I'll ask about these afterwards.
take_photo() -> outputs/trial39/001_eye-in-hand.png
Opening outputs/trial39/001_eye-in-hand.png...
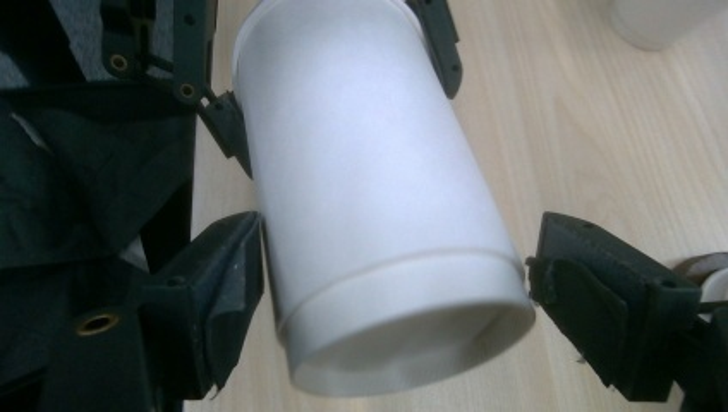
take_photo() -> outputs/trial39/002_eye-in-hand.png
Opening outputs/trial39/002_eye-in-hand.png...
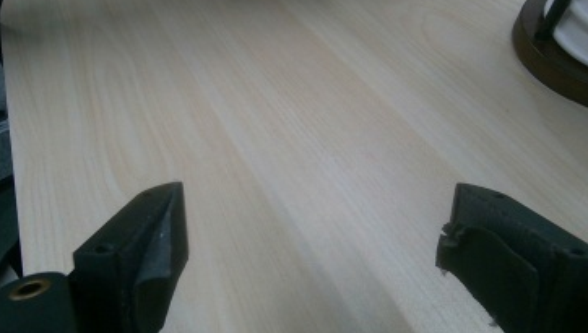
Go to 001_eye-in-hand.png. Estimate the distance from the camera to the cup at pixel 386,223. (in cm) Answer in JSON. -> {"result_cm": 7.4}
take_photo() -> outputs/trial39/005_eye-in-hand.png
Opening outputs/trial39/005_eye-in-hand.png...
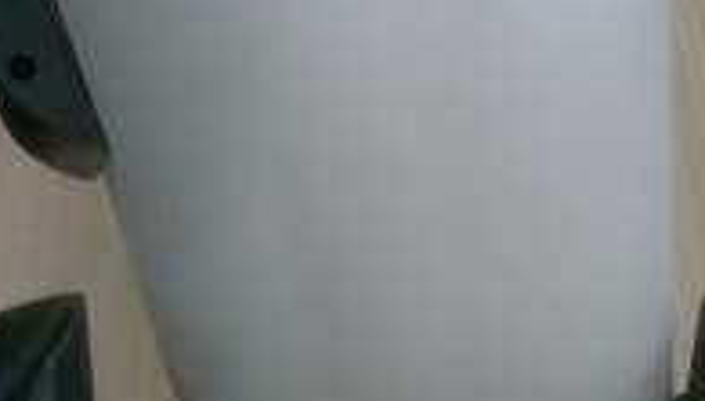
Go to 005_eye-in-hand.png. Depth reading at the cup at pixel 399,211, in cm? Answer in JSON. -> {"result_cm": 7.1}
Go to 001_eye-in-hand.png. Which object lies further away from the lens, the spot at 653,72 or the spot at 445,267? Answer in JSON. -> {"result": "spot at 653,72"}
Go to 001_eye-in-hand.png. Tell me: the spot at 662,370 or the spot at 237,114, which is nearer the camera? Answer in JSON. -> {"result": "spot at 662,370"}
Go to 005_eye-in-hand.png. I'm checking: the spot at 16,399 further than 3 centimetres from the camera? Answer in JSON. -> {"result": true}
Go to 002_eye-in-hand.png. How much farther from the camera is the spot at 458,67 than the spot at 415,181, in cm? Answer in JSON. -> {"result_cm": 4.0}
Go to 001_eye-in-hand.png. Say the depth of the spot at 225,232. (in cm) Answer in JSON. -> {"result_cm": 8.2}
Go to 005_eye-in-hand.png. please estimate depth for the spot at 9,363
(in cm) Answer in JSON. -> {"result_cm": 7.5}
